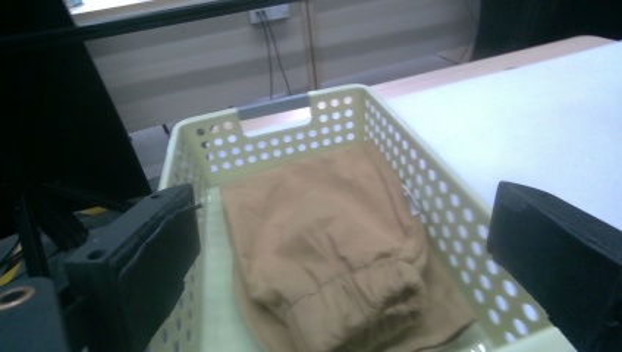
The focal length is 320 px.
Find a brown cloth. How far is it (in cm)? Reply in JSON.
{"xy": [344, 289], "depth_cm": 20.1}
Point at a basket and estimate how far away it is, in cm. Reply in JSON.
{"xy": [216, 153], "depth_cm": 35.3}
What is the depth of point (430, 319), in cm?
20.5
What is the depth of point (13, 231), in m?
1.067
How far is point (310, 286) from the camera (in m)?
0.211
